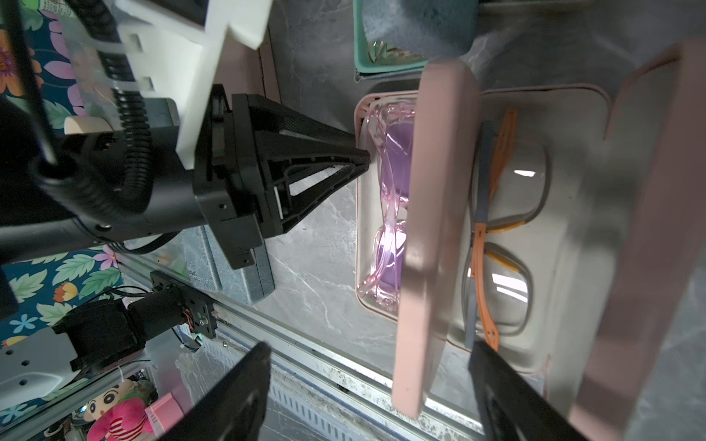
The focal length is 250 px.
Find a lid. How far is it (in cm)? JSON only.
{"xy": [449, 90], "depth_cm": 8.9}
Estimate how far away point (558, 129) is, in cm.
13.6
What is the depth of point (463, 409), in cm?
21.0
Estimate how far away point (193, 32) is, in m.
0.089
